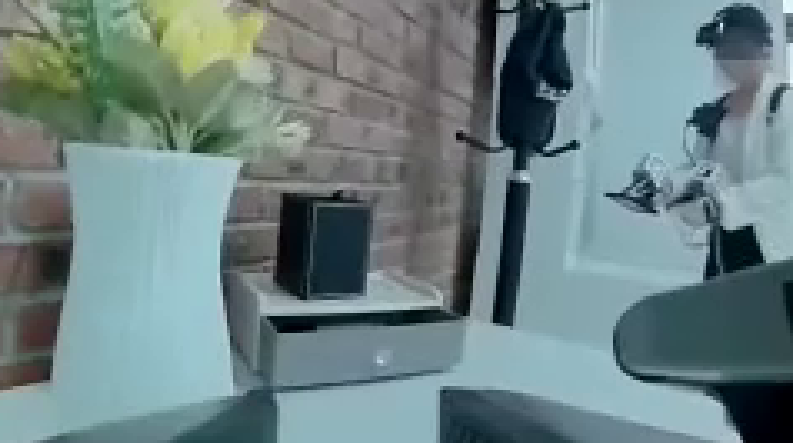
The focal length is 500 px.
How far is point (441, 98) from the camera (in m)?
1.277
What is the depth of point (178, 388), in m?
0.214
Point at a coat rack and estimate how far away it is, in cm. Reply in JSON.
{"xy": [518, 214], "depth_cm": 106.6}
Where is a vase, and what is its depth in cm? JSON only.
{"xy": [148, 278], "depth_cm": 20.5}
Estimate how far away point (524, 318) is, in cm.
133.6
